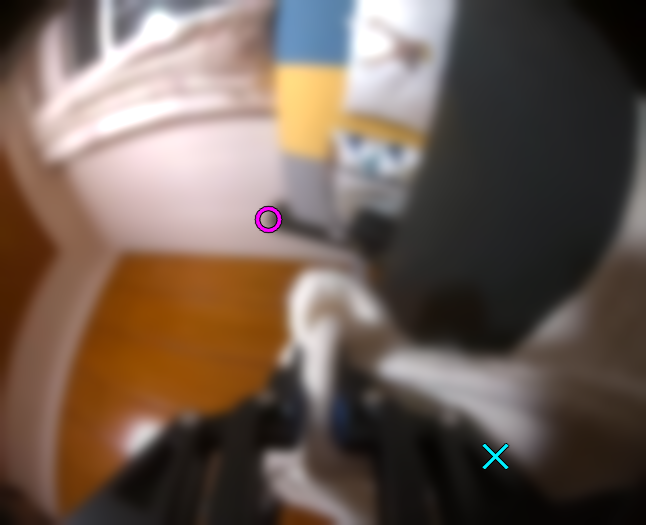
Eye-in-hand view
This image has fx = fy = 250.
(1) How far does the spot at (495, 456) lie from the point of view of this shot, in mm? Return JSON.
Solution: {"result_mm": 45}
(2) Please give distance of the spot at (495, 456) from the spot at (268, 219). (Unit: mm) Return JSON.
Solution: {"result_mm": 1523}
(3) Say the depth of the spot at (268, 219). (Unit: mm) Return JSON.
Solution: {"result_mm": 1459}
